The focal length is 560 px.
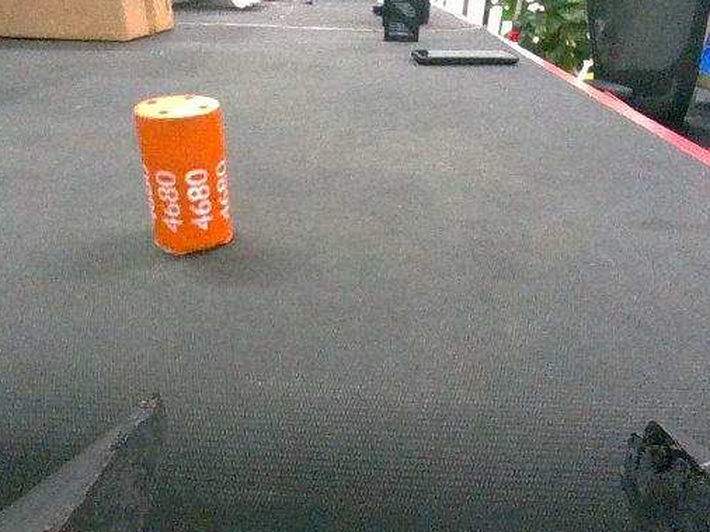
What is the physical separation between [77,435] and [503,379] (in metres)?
0.174

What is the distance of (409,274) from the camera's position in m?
0.315

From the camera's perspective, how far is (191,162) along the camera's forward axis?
11.63 inches

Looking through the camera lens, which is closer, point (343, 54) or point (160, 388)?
point (160, 388)

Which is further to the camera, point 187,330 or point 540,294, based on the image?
point 540,294

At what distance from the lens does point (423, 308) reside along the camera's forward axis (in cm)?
28.4

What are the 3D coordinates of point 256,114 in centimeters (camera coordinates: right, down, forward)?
(-11.1, -17.0, 63.6)

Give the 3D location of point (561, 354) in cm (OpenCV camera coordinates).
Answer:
(9.3, 4.0, 25.7)

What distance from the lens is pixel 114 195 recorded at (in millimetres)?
399

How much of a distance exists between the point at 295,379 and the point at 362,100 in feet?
1.775

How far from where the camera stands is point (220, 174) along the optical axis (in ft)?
1.030

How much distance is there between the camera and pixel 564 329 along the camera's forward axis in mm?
274

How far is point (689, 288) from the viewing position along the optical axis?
31.4cm

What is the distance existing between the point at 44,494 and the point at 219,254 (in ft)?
0.844

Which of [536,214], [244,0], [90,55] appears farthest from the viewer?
[244,0]

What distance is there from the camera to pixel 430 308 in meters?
0.284

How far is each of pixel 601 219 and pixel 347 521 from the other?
0.282 meters

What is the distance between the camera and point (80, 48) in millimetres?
1009

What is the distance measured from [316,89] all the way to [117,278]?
1.740 feet

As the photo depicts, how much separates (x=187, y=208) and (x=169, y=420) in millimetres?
131

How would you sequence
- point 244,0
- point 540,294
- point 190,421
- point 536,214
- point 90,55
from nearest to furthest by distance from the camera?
1. point 190,421
2. point 540,294
3. point 536,214
4. point 90,55
5. point 244,0

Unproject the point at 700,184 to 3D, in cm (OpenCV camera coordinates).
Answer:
(28.1, -6.6, 47.4)

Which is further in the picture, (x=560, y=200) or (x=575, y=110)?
(x=575, y=110)
